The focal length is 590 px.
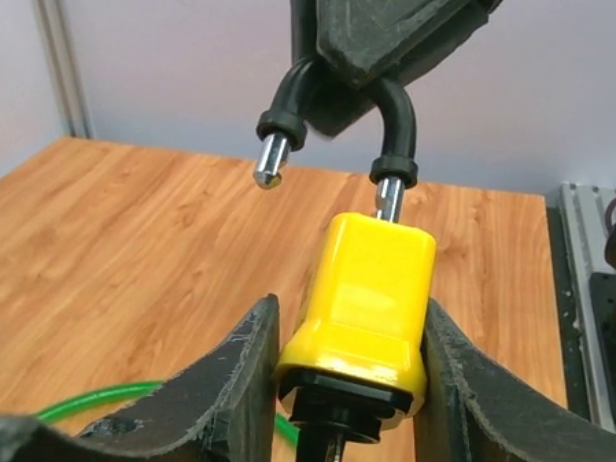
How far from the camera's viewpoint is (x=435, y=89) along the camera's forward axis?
0.762 m

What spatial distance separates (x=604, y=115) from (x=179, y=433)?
0.775 m

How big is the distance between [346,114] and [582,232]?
63.3 centimetres

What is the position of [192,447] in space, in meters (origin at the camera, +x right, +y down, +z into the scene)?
(-0.012, 0.022, 0.062)

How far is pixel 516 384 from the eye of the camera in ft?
0.295

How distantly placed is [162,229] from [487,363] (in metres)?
0.639

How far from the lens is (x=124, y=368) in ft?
1.717

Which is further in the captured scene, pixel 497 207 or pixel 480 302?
pixel 497 207

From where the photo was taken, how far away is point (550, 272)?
0.626 m

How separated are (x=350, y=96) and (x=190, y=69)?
2.495 feet

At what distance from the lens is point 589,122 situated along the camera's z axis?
2.389ft

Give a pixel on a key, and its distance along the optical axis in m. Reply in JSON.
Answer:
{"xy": [325, 450], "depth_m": 0.108}

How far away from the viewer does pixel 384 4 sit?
0.426 ft

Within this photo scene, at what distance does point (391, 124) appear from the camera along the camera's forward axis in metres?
0.133

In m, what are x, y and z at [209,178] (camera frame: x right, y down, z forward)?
(-0.130, -0.069, 0.804)

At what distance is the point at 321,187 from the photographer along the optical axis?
783 millimetres

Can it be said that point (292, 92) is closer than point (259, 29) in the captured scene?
Yes

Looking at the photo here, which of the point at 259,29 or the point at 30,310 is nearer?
the point at 30,310
